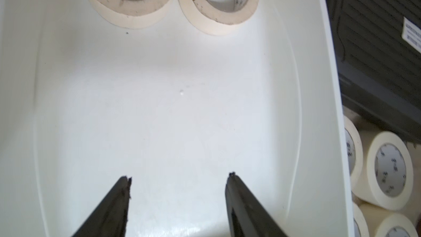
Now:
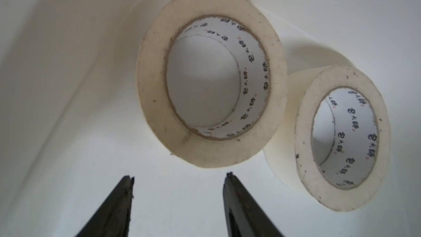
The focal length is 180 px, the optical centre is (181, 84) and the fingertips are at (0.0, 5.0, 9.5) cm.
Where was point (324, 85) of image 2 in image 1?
out of view
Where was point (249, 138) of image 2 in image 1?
out of view
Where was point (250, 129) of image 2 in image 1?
out of view
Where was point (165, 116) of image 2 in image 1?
out of view
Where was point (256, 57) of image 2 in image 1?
out of view
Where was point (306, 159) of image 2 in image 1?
[200, 0]
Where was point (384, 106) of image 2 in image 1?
out of view
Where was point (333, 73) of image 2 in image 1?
out of view
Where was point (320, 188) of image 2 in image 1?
[214, 13]
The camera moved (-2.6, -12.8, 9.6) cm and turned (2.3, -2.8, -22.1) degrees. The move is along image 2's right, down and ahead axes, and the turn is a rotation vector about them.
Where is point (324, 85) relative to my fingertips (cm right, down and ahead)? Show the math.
Match in image 1: out of view, so can't triangulate
Estimated depth ≈ 14.8 cm
Right of the camera = (x − centre x) × depth ÷ focal length = (324 − 181) × 14.8 ÷ 180 = 11.8 cm
Down from the camera = (y − centre y) × depth ÷ focal length = (85 − 84) × 14.8 ÷ 180 = 0.1 cm
Offset = (right, down, depth) − fingertips = (11.8, 0.1, 14.8) − (0.0, 5.0, 9.5) = (11.8, -4.9, 5.3) cm
Between the fingers? no
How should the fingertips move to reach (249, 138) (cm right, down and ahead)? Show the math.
Match in image 1: out of view, so can't triangulate
Estimated depth ≈ 12.6 cm
Right of the camera ≈ 4.7 cm
Down from the camera ≈ 3.5 cm
Offset = (right, down, depth) − fingertips = (4.7, 3.5, 12.6) − (0.0, 5.0, 9.5) = (4.7, -1.5, 3.1) cm
Between the fingers? no
